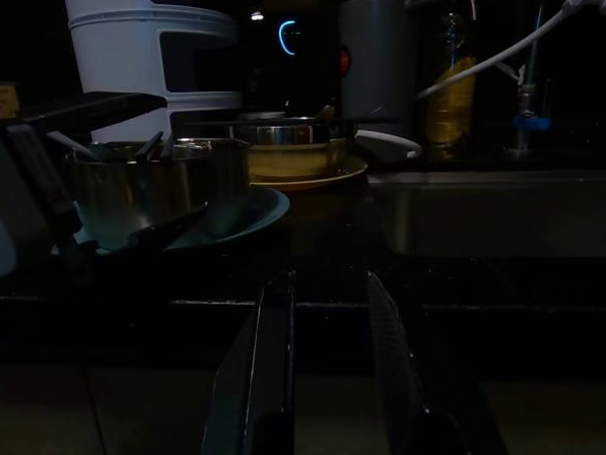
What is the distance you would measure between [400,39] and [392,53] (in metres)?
0.023

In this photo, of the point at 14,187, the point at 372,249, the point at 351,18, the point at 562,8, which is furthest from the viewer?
the point at 351,18

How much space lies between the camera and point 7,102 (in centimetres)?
70.7

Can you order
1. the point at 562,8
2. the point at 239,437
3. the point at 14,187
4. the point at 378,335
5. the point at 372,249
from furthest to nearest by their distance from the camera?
the point at 562,8 → the point at 372,249 → the point at 14,187 → the point at 378,335 → the point at 239,437

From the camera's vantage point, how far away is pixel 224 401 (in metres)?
0.069

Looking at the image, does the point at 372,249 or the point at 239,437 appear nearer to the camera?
the point at 239,437

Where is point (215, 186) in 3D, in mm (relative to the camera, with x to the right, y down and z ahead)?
(-66, -31, 309)

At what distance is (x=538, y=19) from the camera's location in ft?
2.025

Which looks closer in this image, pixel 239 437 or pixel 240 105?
pixel 239 437

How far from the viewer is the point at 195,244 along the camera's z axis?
11.96 inches

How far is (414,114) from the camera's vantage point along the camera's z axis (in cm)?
71.8

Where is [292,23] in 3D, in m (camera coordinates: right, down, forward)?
(-0.018, -0.368, 0.737)

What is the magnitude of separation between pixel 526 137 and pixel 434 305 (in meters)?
0.557

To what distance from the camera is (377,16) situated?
59.1 centimetres

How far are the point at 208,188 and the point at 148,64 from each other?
1.075ft

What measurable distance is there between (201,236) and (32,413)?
0.198 m

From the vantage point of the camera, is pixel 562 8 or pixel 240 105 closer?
pixel 562 8

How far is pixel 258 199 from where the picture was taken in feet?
1.313

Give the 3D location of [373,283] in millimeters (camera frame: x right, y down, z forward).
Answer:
(18, 14, 106)

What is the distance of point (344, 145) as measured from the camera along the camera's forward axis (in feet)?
1.664

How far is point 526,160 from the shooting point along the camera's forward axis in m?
0.655

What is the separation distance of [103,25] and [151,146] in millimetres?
349

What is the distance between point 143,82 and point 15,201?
0.428 meters
